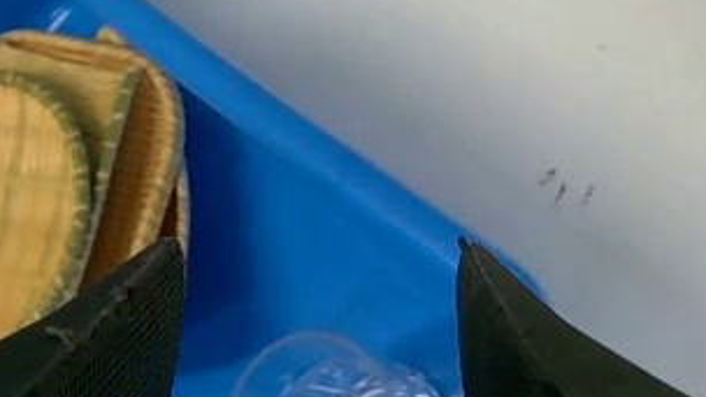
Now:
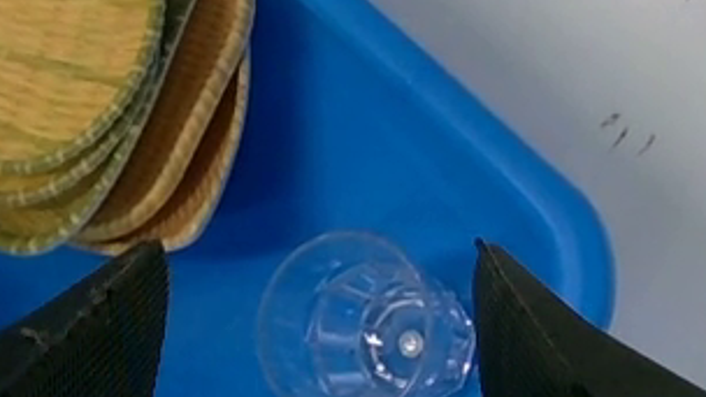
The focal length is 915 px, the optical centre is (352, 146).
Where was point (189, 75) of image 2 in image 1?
[128, 196]
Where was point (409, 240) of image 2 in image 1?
[370, 328]
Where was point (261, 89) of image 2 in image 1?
[201, 199]
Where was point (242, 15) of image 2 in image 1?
[173, 129]
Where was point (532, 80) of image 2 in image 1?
[465, 150]
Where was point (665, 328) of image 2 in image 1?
hidden
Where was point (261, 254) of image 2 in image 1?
[226, 365]
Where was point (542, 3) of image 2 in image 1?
[462, 74]
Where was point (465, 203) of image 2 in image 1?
[418, 282]
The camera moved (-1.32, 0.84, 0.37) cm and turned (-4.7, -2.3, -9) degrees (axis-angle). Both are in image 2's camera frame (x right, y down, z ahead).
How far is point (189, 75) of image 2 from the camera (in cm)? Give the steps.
In image 1: (128, 196)
Lens distortion: small
With the camera's turn undone = (128, 196) rotated by (4.7, 2.3, 9) degrees = (167, 89)
Parallax in x = 167 - 189 = -22 px
Pixels from centre = 167 - 352 = -185 px
Depth = (focal length * move right - pixels from centre * move ahead) / parallax = (915 * (-1.32) - (-185) * 0.37) / (-22) = (-1207.8 - (-68.45)) / (-22) = -1139.35 / (-22) = 51.8 cm
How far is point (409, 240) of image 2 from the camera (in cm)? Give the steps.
In image 1: (370, 328)
Lens distortion: small
With the camera's turn undone = (370, 328) rotated by (4.7, 2.3, 9) degrees = (384, 255)
Parallax in x = 384 - 409 = -25 px
Pixels from centre = 384 - 352 = 32 px
Depth = (focal length * move right - pixels from centre * move ahead) / parallax = (915 * (-1.32) - 32 * 0.37) / (-25) = (-1207.8 - 11.84) / (-25) = -1219.64 / (-25) = 48.8 cm
